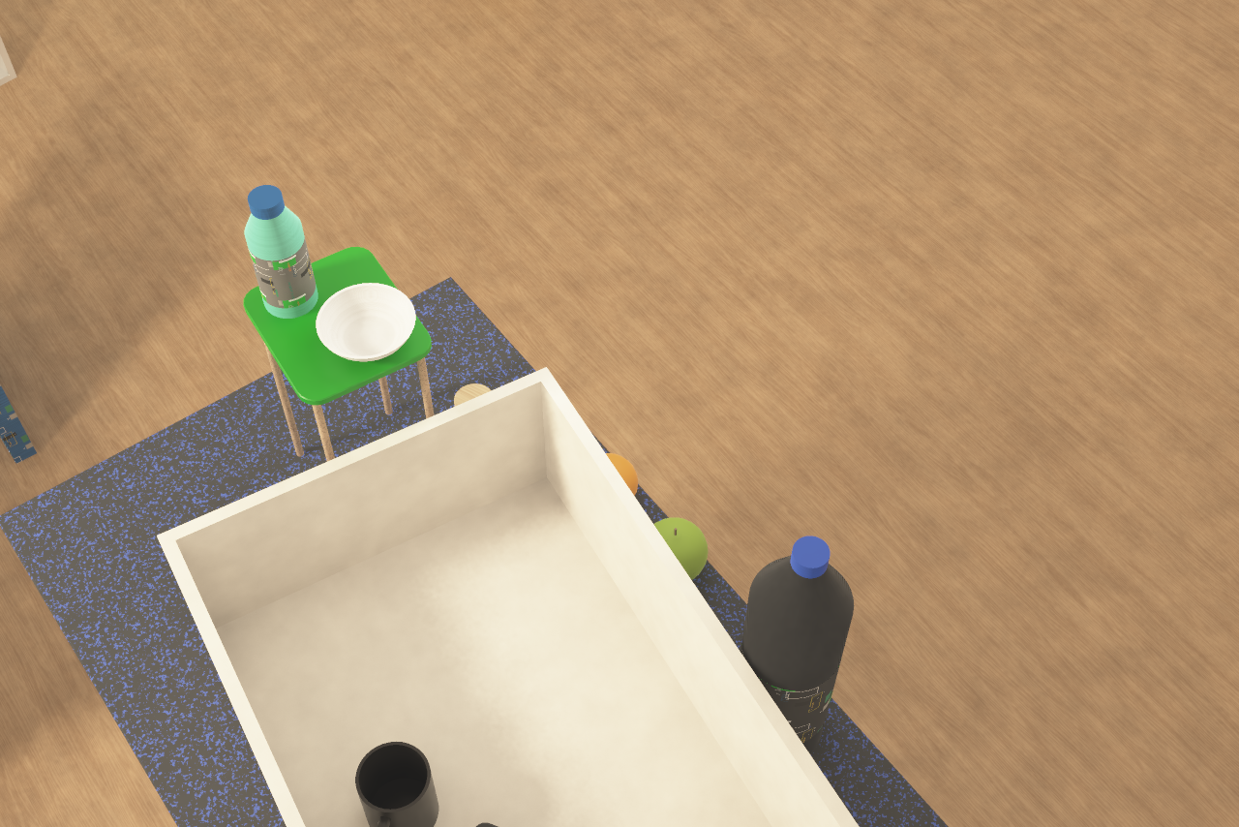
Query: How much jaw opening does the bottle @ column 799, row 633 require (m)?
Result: Looks like 0.08 meters.
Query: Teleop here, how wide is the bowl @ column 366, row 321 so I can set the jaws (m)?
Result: Probably around 0.09 meters.
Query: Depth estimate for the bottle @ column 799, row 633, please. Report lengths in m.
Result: 1.23 meters from the camera.
